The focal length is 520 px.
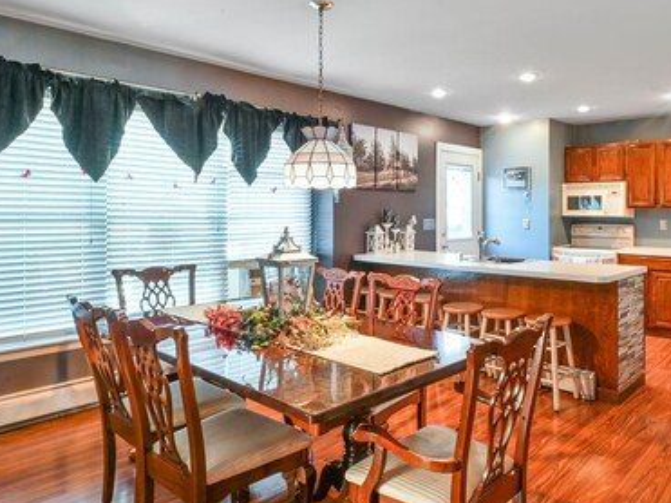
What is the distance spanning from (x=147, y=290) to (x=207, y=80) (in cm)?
159

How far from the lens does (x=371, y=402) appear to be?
1.81 m

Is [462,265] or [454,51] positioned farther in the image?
[462,265]

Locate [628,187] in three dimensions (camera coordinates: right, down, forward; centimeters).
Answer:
(332, -72, 543)

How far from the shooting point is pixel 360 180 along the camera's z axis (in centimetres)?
486

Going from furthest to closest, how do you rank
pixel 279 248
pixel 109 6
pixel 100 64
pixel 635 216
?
1. pixel 635 216
2. pixel 100 64
3. pixel 109 6
4. pixel 279 248

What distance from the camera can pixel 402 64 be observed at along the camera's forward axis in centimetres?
380

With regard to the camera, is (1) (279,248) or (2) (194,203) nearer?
(1) (279,248)

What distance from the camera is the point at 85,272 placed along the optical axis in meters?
3.71

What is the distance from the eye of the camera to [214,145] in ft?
13.1

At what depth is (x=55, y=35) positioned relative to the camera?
134 inches

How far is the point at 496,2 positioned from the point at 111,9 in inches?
84.0

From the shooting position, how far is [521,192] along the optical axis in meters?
5.96

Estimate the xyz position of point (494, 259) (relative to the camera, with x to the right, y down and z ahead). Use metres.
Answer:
(1.37, 0.06, 4.31)

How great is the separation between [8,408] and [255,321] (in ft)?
6.14

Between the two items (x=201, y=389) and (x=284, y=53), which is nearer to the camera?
(x=201, y=389)

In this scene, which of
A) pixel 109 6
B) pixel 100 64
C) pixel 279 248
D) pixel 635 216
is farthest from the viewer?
pixel 635 216

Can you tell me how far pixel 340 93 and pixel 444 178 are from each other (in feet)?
5.55

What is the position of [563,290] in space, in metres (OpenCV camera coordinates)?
(1.64, 0.28, 3.57)

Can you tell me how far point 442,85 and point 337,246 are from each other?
5.59 ft

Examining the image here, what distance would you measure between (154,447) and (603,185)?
5.31 m

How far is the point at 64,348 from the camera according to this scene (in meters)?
3.64

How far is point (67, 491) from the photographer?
2804 mm
